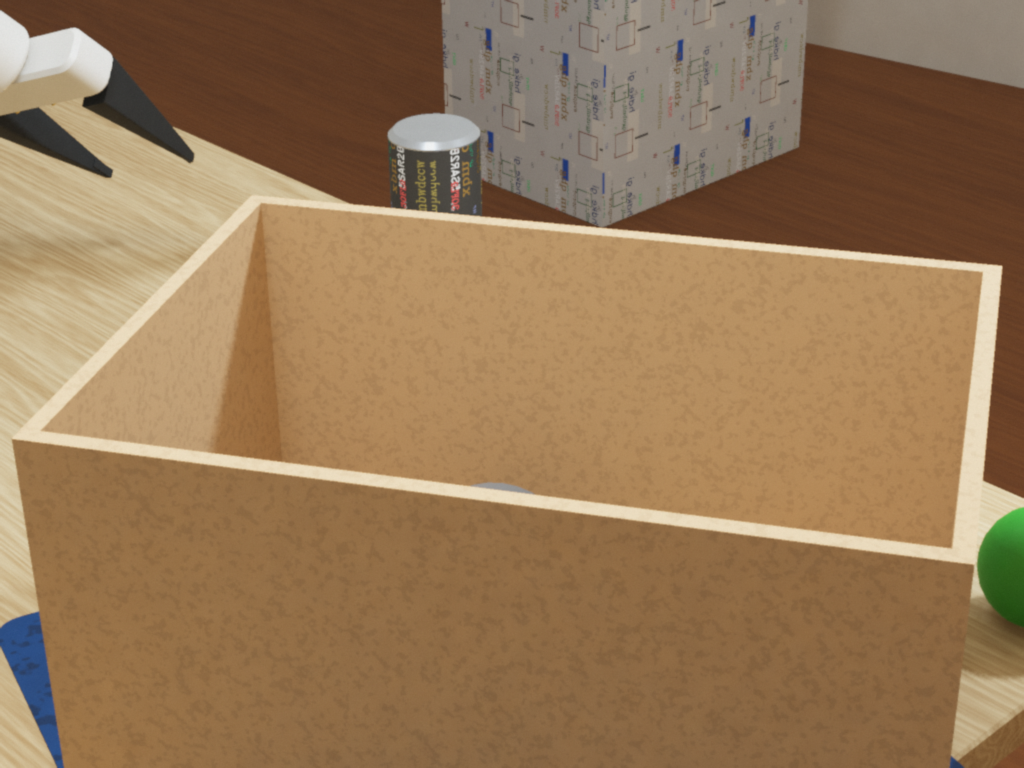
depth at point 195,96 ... 3.76 metres
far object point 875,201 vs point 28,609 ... point 875,201
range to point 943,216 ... 3.19 metres
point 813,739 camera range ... 0.73 metres
